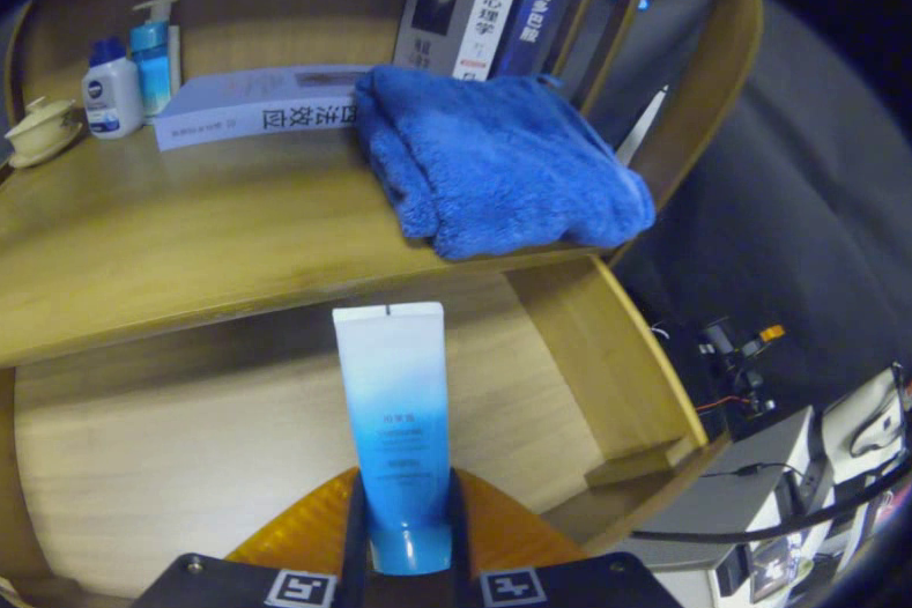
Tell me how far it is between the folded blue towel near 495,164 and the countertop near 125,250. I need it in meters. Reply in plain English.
From the folded blue towel near 495,164 to the countertop near 125,250 it is 0.208 meters.
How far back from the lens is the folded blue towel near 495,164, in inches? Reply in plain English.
The folded blue towel near 495,164 has a depth from the camera of 6.5 inches.
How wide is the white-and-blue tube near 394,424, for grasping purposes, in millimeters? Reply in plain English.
The breadth of the white-and-blue tube near 394,424 is about 33 millimeters.
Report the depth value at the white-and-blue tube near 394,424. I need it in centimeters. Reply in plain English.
The white-and-blue tube near 394,424 sits 12.7 centimeters from the camera.
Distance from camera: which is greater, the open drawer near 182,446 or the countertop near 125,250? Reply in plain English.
Of the open drawer near 182,446 and the countertop near 125,250, the one with the larger depth is the open drawer.
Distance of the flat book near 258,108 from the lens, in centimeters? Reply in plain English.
Looking through the camera, the flat book near 258,108 is about 22.1 centimeters away.
